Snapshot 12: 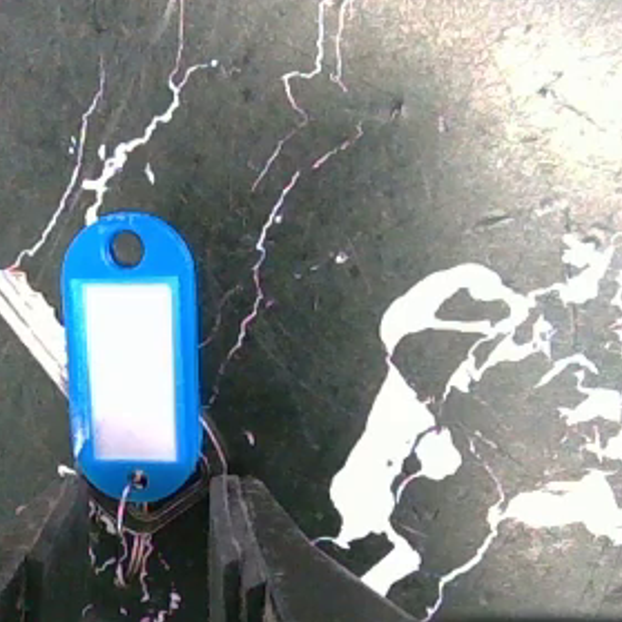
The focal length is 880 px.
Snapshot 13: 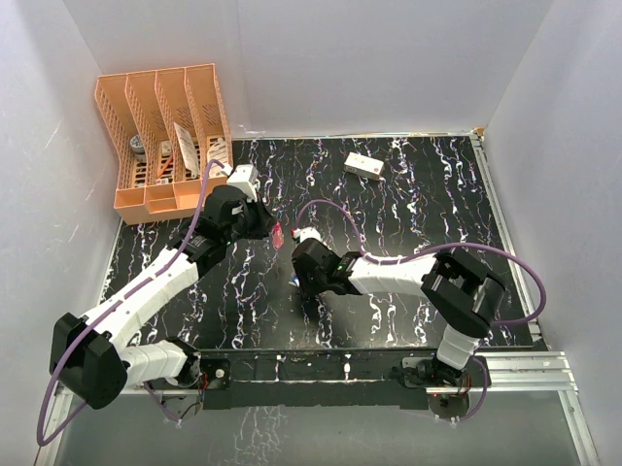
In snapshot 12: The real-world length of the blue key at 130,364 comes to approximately 4.5 cm.
